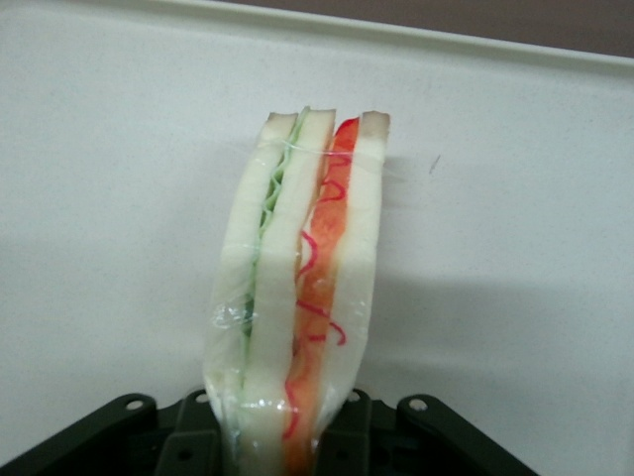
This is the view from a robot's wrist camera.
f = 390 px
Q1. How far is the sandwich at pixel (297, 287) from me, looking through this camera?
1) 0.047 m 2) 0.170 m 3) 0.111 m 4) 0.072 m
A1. 3) 0.111 m

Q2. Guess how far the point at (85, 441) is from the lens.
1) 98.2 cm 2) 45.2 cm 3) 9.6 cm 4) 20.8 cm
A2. 3) 9.6 cm

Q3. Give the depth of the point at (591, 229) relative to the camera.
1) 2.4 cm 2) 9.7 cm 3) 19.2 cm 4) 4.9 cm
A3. 3) 19.2 cm

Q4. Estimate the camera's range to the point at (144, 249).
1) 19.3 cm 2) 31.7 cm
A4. 1) 19.3 cm

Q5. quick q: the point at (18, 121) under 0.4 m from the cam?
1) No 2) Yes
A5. 2) Yes

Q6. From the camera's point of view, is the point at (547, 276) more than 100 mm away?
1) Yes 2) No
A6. 1) Yes

